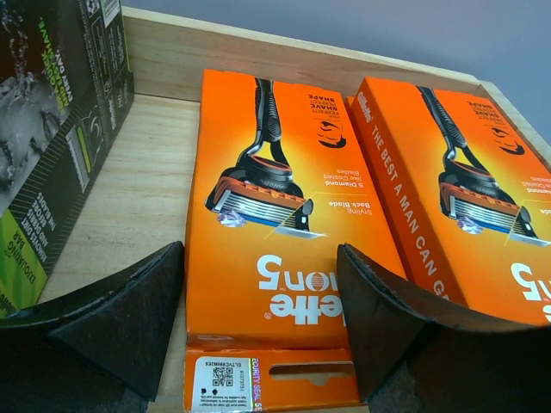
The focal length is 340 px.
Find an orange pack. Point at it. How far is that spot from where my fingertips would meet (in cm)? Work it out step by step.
Where the fingertips would meet: pixel (262, 249), depth ~ 14.9 cm
Orange pack: pixel (284, 193), depth ~ 16.4 cm
Ahead = object depth - fingertip depth = 16.4 - 14.9 = 1.5 cm
Right of the fingertips ~ 1.0 cm
Down from the fingertips ~ -2.5 cm
Straight-line distance = sqrt(ahead**2 + right**2 + down**2) = sqrt(1.5**2 + 1.0**2 + (-2.5)**2) = 3.1 cm
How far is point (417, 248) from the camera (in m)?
0.152
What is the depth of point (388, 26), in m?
0.249
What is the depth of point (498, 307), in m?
0.126
